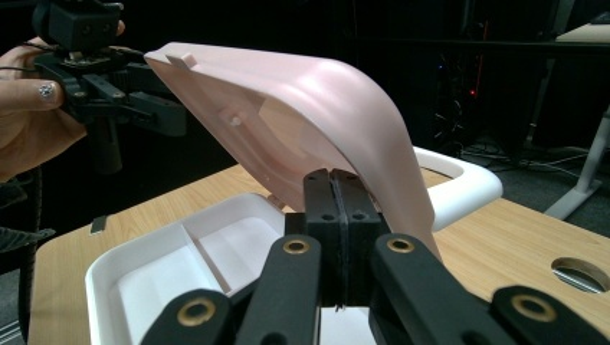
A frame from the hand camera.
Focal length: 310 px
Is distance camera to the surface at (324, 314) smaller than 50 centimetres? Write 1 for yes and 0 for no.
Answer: 1
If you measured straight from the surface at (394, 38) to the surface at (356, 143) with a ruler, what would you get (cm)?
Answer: 138.7
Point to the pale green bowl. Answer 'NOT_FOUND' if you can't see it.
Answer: NOT_FOUND
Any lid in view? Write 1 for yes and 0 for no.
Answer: 1
